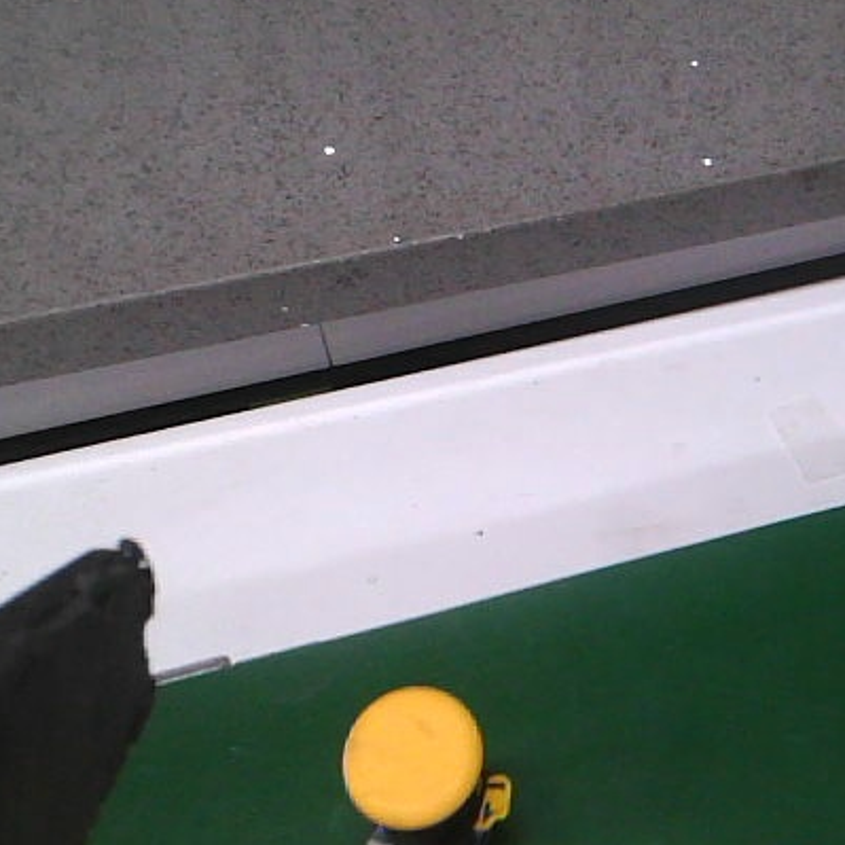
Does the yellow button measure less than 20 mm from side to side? no
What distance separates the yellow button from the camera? The depth is 284 mm.
